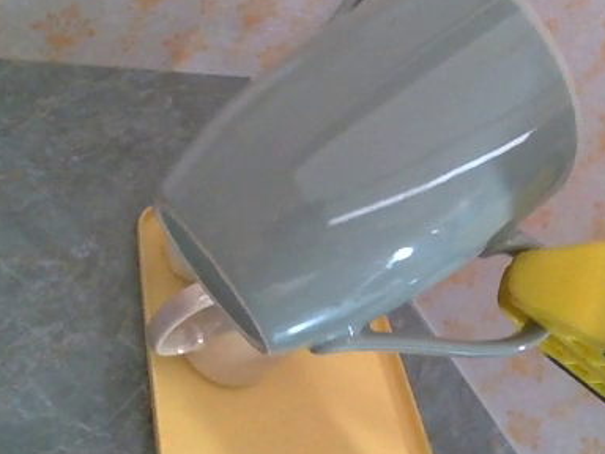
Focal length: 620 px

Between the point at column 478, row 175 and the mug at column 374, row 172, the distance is 2.8cm.
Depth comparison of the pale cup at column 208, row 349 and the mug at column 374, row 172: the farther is the pale cup.
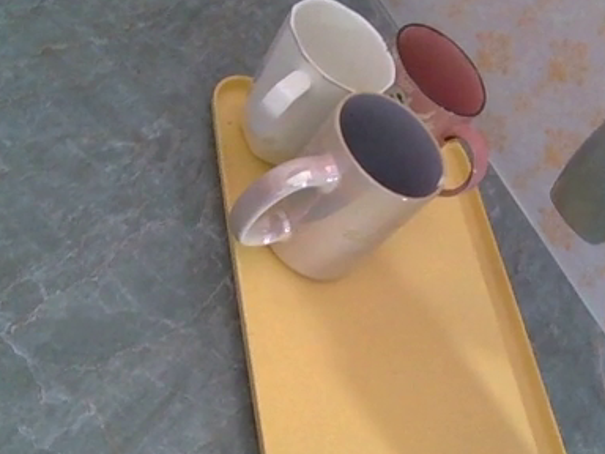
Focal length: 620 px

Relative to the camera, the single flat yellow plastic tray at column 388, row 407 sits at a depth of 43.3cm.
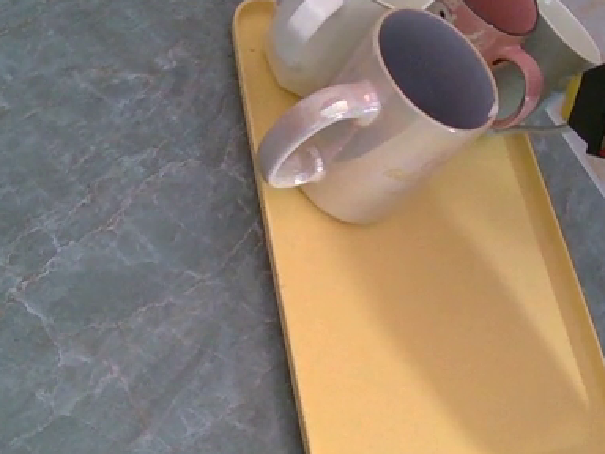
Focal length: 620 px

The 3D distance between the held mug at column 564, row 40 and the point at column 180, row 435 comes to 38.7cm.
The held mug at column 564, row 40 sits 46.0cm from the camera.
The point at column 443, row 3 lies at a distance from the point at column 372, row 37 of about 9.1cm.
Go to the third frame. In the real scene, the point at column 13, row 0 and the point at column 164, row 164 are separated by 12.8cm, point to point.
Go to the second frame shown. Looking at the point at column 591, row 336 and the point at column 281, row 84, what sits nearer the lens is the point at column 281, row 84.
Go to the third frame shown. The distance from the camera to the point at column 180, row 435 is 31.5cm.
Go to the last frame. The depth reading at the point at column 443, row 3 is 39.8cm.
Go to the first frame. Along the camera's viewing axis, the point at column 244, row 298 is 14.6cm out.
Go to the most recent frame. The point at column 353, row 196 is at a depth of 39.0cm.
